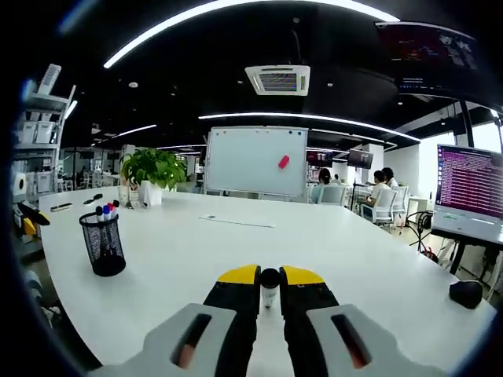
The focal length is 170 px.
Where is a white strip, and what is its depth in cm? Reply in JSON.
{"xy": [236, 114], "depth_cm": 403.1}
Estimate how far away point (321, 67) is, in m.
2.03
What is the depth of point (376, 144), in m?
5.13
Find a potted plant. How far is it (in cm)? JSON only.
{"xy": [154, 169], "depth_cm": 65.1}
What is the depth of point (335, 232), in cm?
52.5
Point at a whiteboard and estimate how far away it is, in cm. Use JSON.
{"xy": [244, 155], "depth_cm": 144.3}
